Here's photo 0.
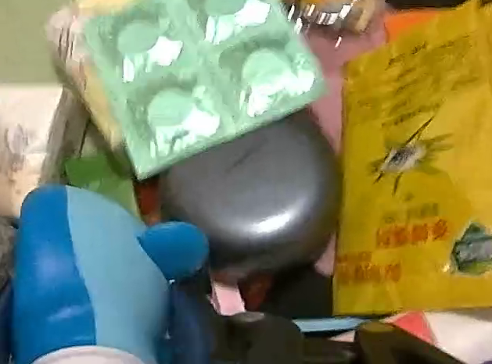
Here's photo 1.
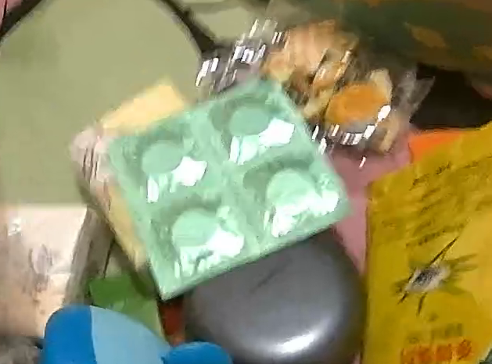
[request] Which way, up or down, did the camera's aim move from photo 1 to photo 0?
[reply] Down.
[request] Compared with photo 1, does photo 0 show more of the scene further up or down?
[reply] Down.
